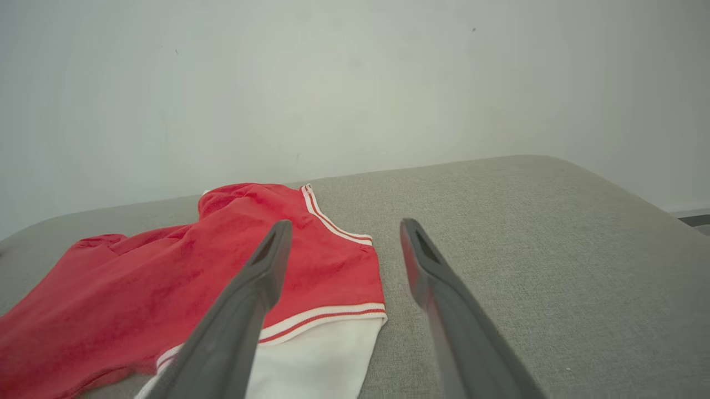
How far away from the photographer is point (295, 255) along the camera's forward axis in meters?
0.248

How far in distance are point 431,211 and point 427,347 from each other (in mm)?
167

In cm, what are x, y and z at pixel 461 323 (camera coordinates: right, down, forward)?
(2.7, 2.6, 6.8)

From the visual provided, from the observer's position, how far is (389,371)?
0.584 feet

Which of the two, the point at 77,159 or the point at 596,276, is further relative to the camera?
the point at 77,159

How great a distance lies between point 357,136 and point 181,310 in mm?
468

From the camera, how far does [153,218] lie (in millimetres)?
412

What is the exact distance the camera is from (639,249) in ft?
0.762

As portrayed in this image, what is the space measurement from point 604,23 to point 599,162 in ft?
0.898

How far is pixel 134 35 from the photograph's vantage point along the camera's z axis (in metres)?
0.502

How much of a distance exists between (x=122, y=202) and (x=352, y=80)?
2.115 ft

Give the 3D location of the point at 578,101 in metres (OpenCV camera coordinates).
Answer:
(0.449, -0.240, 0.535)

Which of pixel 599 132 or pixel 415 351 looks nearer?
pixel 415 351

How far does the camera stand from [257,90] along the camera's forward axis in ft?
1.794

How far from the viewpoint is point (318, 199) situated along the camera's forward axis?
0.382 meters

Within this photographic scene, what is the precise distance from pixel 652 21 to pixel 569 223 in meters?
0.529

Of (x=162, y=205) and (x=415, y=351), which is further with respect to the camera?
(x=162, y=205)

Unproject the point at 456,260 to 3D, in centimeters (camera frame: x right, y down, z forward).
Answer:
(9.1, 3.7, 24.6)

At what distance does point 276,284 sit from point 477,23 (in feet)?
1.969

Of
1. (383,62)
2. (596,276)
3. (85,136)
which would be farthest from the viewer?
(85,136)

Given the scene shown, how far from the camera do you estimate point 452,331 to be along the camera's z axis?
68 mm

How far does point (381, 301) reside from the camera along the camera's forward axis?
21.2 cm

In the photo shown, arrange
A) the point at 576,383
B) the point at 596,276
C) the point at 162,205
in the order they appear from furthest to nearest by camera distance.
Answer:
the point at 162,205 > the point at 596,276 > the point at 576,383
